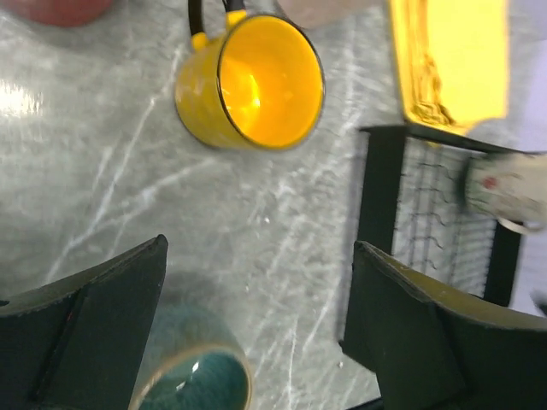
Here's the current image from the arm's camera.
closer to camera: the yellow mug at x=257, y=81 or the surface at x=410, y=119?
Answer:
the yellow mug at x=257, y=81
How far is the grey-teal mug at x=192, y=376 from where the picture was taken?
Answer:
29.8 cm
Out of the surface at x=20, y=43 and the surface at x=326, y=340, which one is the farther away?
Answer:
the surface at x=326, y=340
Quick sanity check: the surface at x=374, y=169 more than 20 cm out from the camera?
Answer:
yes
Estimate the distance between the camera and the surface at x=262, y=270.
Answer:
34.7 cm
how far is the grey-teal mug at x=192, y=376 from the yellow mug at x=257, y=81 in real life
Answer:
26.6 cm
